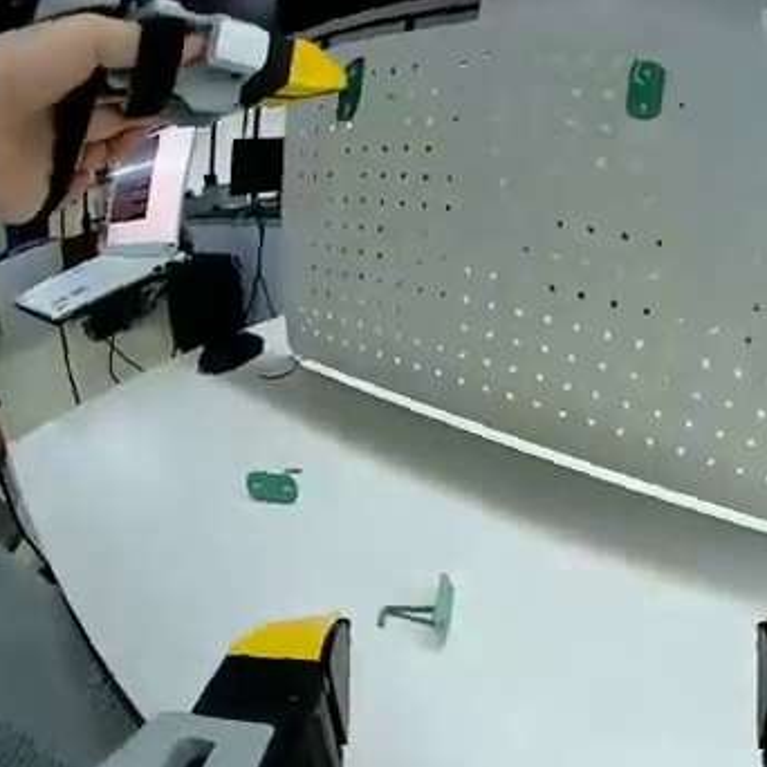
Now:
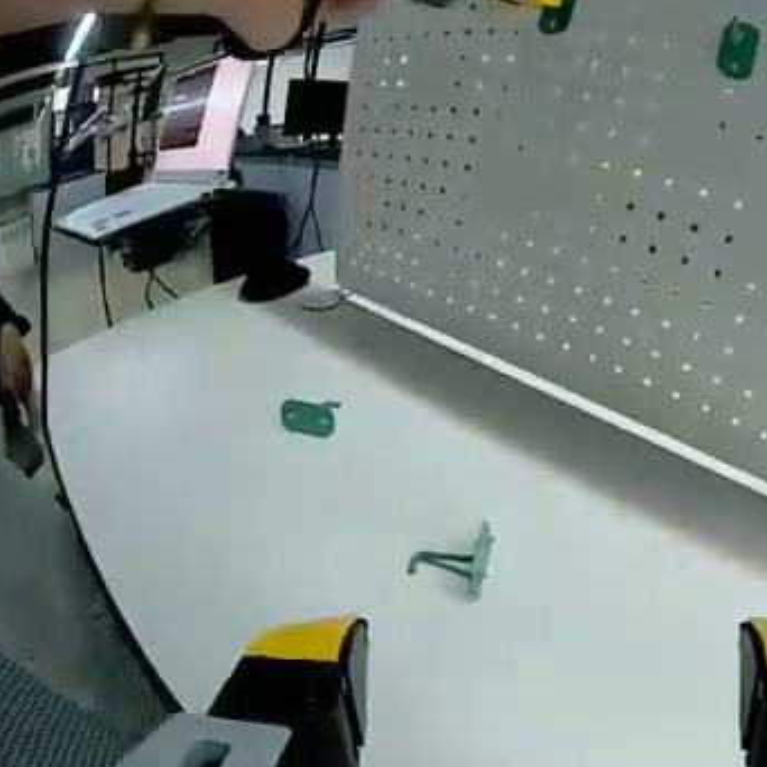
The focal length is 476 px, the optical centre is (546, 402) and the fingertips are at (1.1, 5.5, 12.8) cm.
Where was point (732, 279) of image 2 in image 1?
[660, 315]
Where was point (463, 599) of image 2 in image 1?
[430, 648]
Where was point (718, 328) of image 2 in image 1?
[653, 364]
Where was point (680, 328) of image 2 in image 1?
[616, 368]
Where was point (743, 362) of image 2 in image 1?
[681, 393]
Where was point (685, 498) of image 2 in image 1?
[634, 529]
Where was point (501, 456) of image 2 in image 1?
[456, 506]
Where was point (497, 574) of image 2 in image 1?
[462, 621]
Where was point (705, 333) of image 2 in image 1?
[641, 370]
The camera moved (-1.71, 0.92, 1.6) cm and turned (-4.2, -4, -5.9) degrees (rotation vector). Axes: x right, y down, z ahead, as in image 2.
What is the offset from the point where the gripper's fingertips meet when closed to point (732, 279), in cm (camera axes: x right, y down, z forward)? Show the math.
In image 1: (660, 315)
Lens distortion: too large to triangulate
Depth by eye ~ 30.8 cm
Right of the camera ~ 13.0 cm
Down from the camera ~ -8.7 cm
Offset = (right, down, depth) - fingertips = (13.0, -8.7, 30.8) - (1.1, 5.5, 12.8) = (11.9, -14.2, 18.0) cm
Is that point where the fingertips would close? no
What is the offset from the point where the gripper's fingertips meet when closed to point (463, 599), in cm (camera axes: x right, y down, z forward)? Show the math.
In image 1: (430, 648)
Lens distortion: too large to triangulate
Depth by eye ~ 23.9 cm
Right of the camera ~ -4.5 cm
Down from the camera ~ 10.7 cm
Offset = (right, down, depth) - fingertips = (-4.5, 10.7, 23.9) - (1.1, 5.5, 12.8) = (-5.6, 5.2, 11.1) cm
Is that point where the fingertips would close? no
